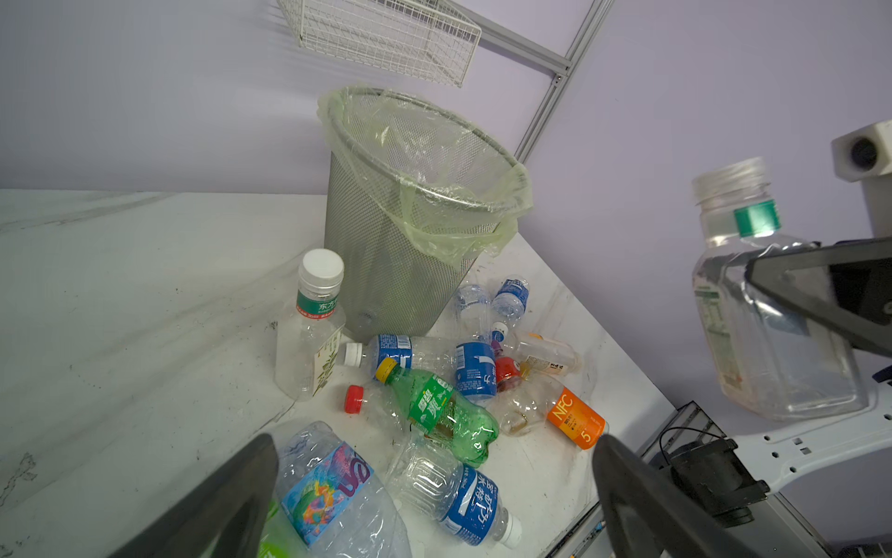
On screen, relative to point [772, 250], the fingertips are lower.
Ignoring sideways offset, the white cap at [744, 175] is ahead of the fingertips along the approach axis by 0.155 metres.
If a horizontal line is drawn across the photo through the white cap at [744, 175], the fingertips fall below it.
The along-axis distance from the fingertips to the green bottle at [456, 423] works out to 0.191 metres.
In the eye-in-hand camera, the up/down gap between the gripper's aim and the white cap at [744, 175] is 0.049 metres up.
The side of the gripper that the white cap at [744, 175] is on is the right.
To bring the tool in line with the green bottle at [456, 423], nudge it right.
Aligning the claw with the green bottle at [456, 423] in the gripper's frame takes 0.025 metres right and 0.219 metres down.
